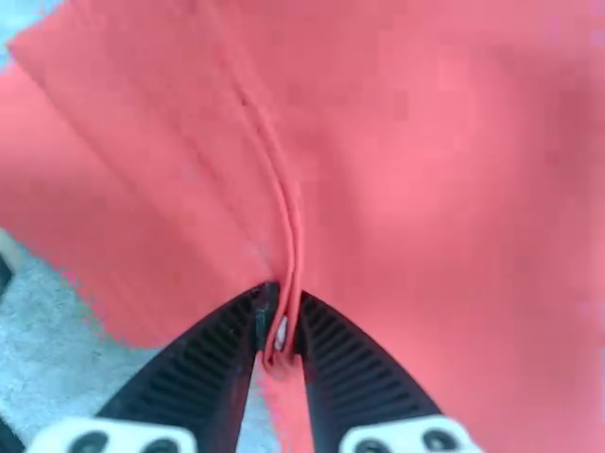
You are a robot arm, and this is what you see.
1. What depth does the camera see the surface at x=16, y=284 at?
Roughly 0.174 m
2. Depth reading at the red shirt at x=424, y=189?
Roughly 0.147 m
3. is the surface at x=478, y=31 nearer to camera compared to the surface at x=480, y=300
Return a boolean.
True
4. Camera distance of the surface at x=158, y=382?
Roughly 0.087 m
